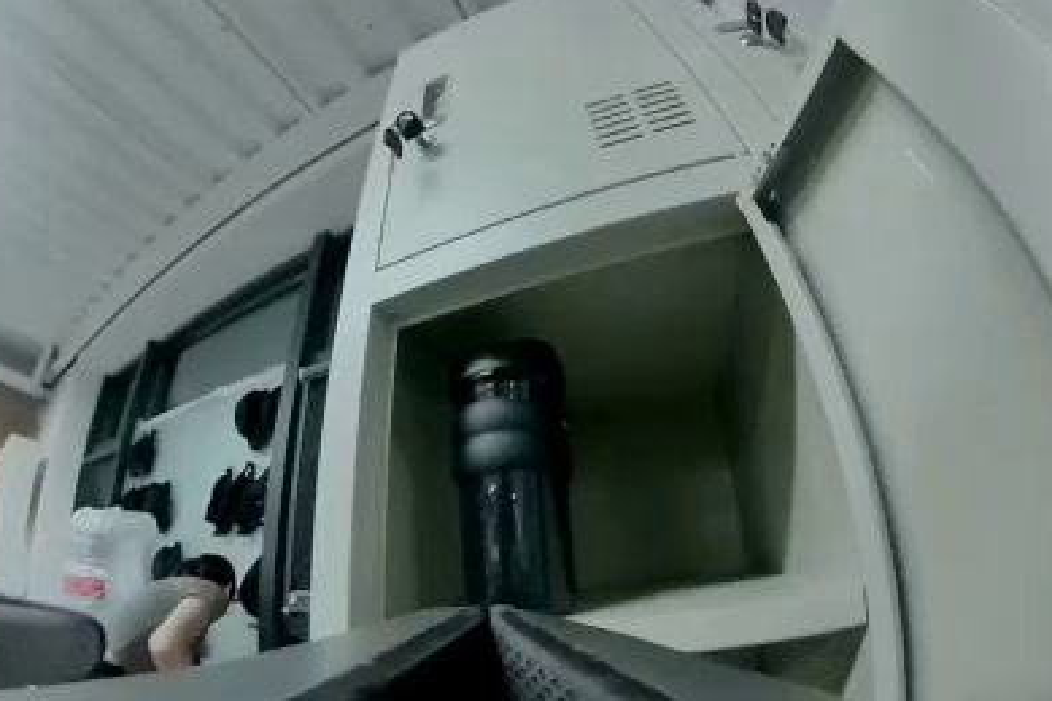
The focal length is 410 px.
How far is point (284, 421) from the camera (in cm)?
143.6
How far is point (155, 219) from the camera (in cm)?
196.0
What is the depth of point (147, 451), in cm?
211.9
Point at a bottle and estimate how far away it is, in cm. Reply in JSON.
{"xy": [508, 481], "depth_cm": 28.2}
